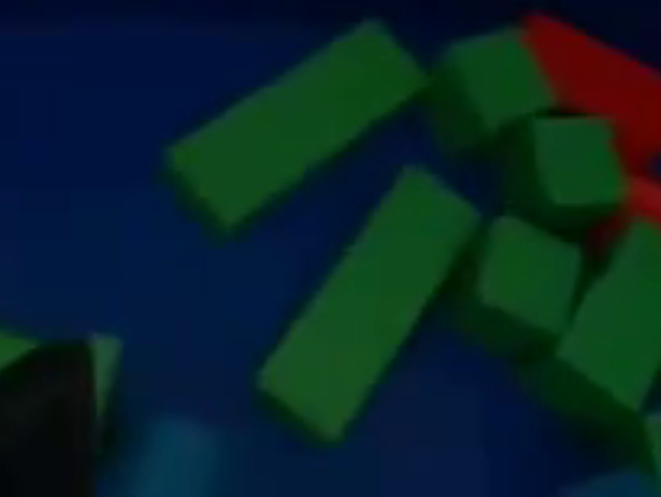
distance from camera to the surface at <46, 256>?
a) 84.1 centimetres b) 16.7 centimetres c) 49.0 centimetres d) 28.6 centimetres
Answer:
d)
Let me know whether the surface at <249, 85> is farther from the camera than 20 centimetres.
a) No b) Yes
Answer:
b)
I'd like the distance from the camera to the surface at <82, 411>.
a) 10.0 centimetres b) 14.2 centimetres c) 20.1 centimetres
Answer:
a)
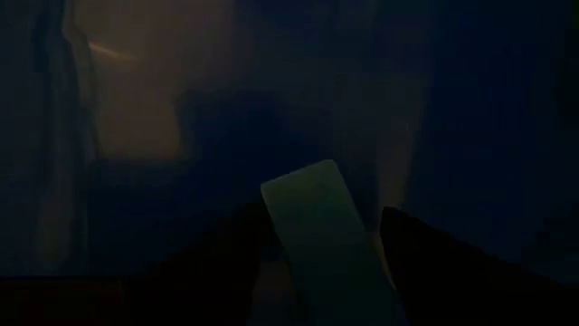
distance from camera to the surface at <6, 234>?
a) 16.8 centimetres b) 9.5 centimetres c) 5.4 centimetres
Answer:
b)
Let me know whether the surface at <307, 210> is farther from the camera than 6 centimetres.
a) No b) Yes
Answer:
b)
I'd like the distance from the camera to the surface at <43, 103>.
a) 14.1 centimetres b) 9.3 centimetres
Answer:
b)
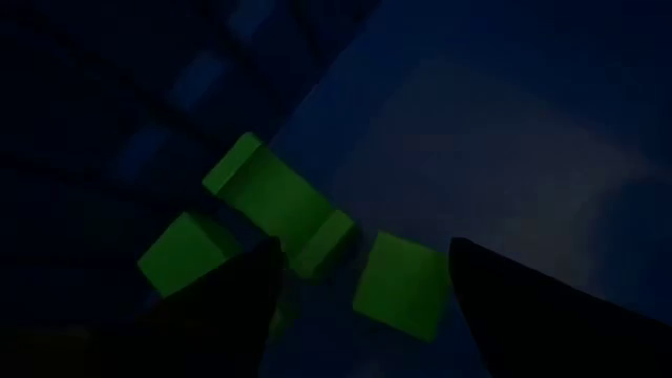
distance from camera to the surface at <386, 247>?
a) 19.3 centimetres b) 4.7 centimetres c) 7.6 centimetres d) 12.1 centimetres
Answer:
d)
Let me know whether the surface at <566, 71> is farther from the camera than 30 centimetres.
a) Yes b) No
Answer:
b)
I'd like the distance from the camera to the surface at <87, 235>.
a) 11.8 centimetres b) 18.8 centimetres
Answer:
a)
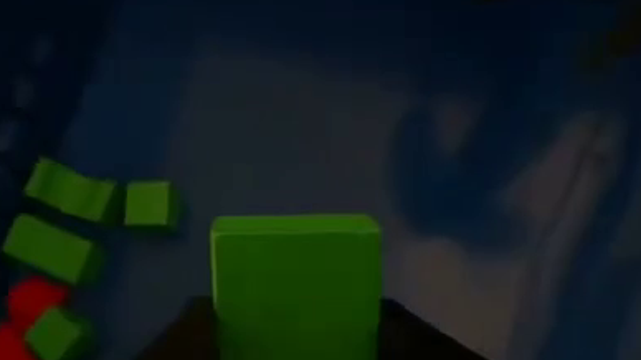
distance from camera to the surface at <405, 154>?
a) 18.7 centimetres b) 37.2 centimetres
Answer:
b)
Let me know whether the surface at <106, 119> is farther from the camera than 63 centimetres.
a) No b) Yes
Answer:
a)
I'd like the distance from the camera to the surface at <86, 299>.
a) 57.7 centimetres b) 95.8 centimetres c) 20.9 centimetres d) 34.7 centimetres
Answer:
d)
